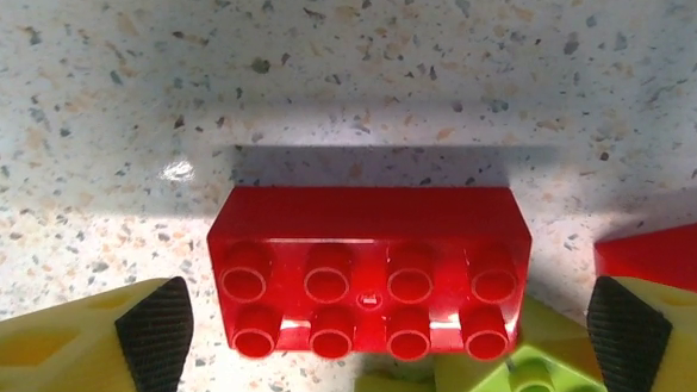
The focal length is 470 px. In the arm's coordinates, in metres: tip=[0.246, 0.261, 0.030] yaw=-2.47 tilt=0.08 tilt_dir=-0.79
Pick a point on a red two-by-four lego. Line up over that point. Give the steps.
Red two-by-four lego: pixel (369, 273)
Spot straight below the gripper: (389, 301)
Gap right in the picture: about -0.005 m
Gap up in the picture: about 0.005 m
Picture right, in the arm's axes = (cos(yaw), sin(yaw)) = (cos(-2.47), sin(-2.47)) = (-0.783, -0.622)
Picture up, in the arm's axes = (-sin(yaw), cos(yaw)) = (0.622, -0.783)
Move = gap right * picture right + gap up * picture up = -0.005 * (-0.783, -0.622) + 0.005 * (0.622, -0.783) = (0.007, -0.001) m
Target = tip + move = (0.246, 0.261) + (0.007, -0.001) = (0.253, 0.260) m
Distance to move = sqrt(0.007^2 + (-0.001)^2) = 0.007 m
Already lined up (within 0.02 m)? 0.007 < 0.02, so yes
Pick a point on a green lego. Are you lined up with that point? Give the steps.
Green lego: pixel (524, 380)
Spot straight below the gripper: (389, 301)
Gap right in the picture: about 0.029 m
Gap up in the picture: about -0.023 m
Picture right, in the arm's axes = (cos(yaw), sin(yaw)) = (cos(-2.47), sin(-2.47)) = (-0.783, -0.622)
Picture up, in the arm's axes = (-sin(yaw), cos(yaw)) = (0.622, -0.783)
Move = gap right * picture right + gap up * picture up = 0.029 * (-0.783, -0.622) + (-0.023) * (0.622, -0.783) = (-0.037, 0.000) m
Target = tip + move = (0.246, 0.261) + (-0.037, 0.000) = (0.209, 0.261) m
Distance to move = sqrt((-0.037)^2 + 0.000^2) = 0.037 m
Lined up (within 0.02 m)? 0.037 >= 0.02, so no
